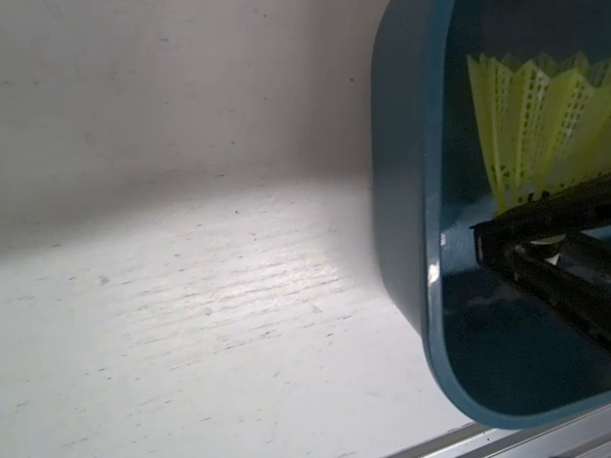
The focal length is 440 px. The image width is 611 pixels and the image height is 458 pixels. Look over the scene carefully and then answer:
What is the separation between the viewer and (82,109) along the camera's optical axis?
0.148m

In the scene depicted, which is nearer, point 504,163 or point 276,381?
point 504,163

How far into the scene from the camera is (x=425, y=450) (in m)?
0.228

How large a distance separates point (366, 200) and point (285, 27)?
6.9 cm

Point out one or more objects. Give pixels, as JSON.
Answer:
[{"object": "yellow-green shuttlecock", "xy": [564, 132]}]

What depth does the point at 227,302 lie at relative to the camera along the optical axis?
0.582 feet

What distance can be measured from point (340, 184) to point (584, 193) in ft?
0.284

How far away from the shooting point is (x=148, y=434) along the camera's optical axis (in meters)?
0.184

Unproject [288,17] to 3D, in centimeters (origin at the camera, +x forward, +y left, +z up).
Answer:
(15.6, 0.5, 6.9)

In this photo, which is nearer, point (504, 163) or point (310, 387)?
point (504, 163)

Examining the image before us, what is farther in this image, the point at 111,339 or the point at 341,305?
the point at 341,305

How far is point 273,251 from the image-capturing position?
0.177 meters

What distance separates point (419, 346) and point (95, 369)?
140mm

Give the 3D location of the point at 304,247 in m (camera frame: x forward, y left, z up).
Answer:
(0.180, 0.000, -0.007)

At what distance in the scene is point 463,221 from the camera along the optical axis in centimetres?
19.4

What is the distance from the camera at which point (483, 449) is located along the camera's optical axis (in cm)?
23.9

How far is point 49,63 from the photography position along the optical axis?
143 mm

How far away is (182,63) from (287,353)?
115 millimetres
